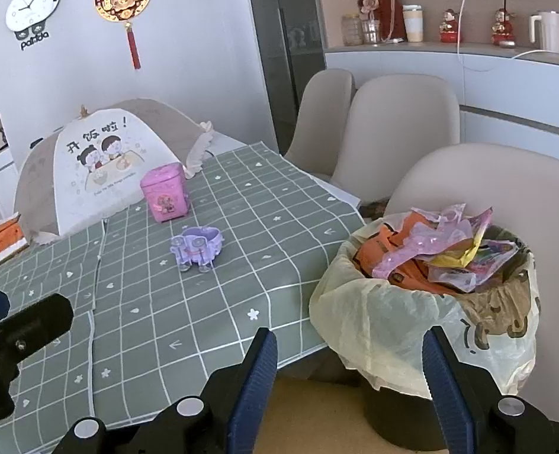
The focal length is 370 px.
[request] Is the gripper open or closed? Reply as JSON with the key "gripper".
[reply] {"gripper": "open"}
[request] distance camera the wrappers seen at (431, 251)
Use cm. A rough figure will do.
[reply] 34 centimeters
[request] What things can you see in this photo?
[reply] I can see a table with a checked cloth, a pink container, a small purple object, a domed fabric cover, beige chairs, a lined bin of rubbish, a wall clock and a counter with red figurines.
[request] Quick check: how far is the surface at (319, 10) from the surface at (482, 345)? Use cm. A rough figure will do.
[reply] 172 centimeters
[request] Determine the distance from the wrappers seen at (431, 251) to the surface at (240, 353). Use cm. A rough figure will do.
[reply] 24 centimeters
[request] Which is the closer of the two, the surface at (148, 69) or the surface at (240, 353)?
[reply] the surface at (240, 353)
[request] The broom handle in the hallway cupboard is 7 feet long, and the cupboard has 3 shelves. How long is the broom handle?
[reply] The broom handle is 7 feet long.
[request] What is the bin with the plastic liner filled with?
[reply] The lined bin has crumpled wrappers and other rubbish in it.
